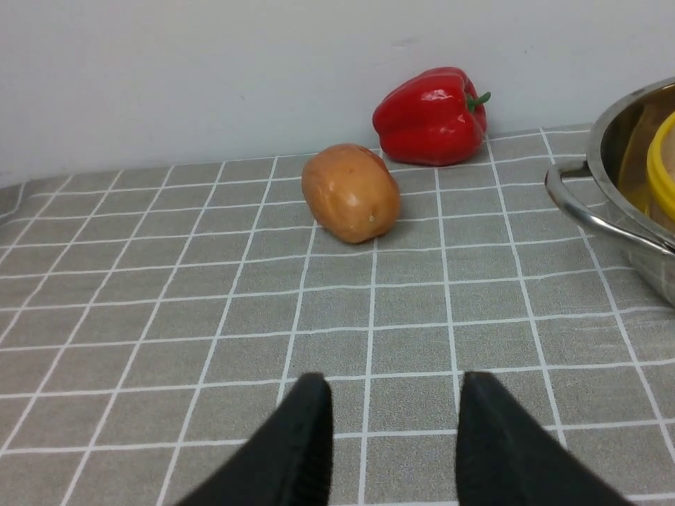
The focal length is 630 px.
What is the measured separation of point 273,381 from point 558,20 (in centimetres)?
37.7

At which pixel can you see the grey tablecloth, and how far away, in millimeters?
(211,302), 410 millimeters

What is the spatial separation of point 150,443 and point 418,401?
0.13 metres

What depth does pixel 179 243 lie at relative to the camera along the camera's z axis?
47.8 centimetres

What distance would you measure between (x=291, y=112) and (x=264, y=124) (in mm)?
29

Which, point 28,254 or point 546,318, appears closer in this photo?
point 546,318

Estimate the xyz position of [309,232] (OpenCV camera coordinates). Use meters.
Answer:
(-0.021, -0.015, 0.468)

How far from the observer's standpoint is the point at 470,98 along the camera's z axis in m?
0.50

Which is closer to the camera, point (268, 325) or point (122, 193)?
point (268, 325)

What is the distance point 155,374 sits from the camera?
35.9cm

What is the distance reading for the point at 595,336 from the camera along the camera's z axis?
1.103ft

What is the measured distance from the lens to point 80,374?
0.37 m

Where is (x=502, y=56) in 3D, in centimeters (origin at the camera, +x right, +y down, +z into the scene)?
(13.9, -16.6, 53.2)

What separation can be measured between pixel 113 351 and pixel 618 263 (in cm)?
30.9

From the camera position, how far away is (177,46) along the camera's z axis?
544mm

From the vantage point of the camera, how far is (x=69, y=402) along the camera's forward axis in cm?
35.0

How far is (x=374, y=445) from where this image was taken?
29.8 centimetres

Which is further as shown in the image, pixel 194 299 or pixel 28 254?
pixel 28 254
